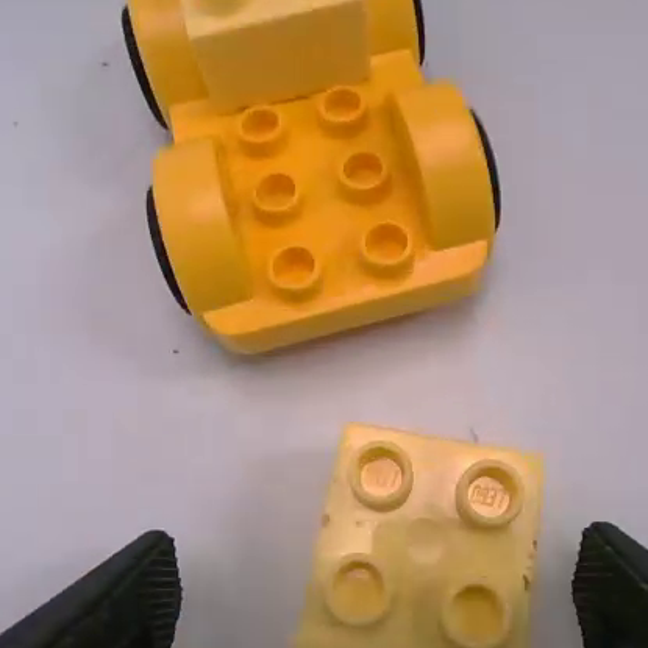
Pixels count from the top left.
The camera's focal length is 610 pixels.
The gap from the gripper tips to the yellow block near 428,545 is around 0.4 inches.
